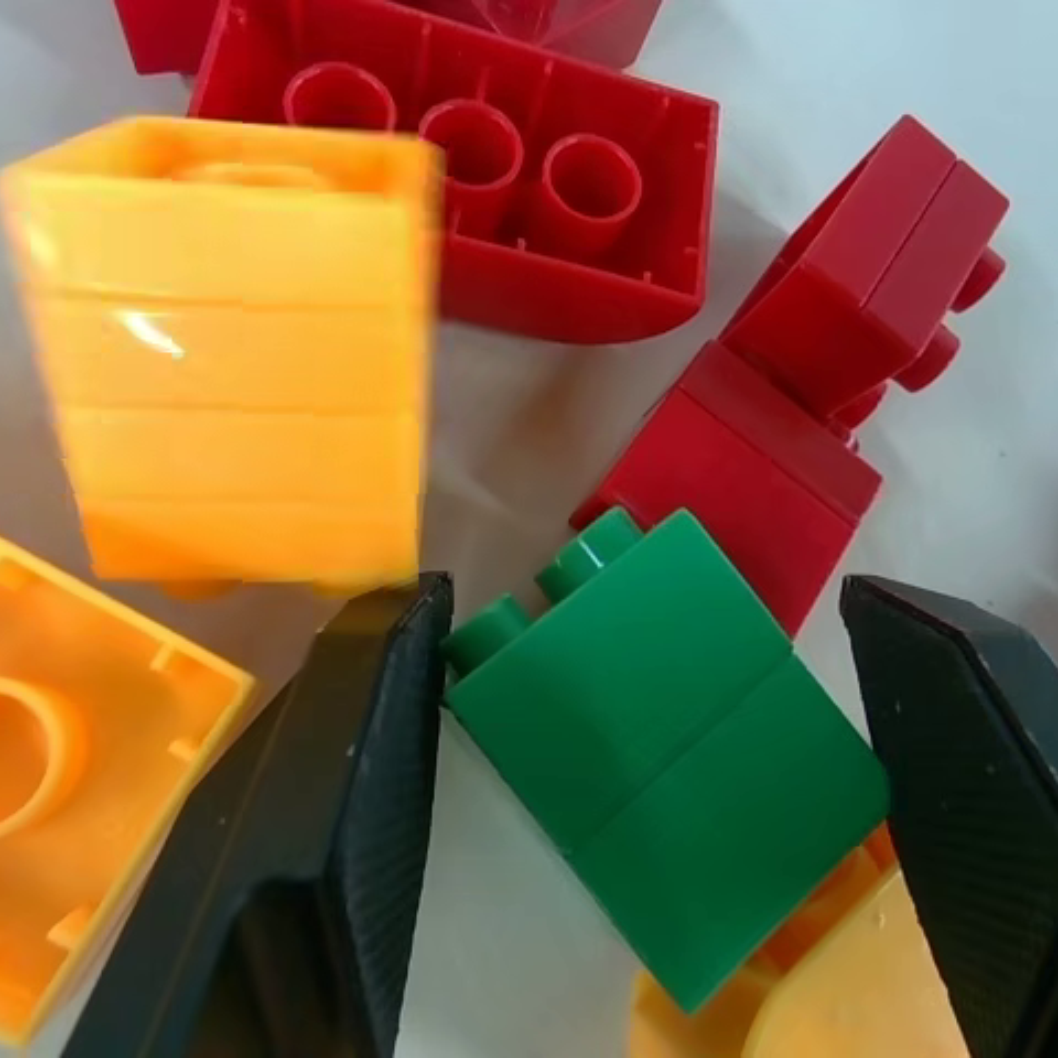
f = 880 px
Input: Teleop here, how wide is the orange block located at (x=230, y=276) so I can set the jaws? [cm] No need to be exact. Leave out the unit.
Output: 3
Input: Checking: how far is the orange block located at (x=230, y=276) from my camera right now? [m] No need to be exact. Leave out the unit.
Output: 0.08
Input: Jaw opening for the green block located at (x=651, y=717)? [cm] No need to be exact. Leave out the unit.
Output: 3
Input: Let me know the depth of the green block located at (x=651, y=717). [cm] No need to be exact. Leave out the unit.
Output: 9
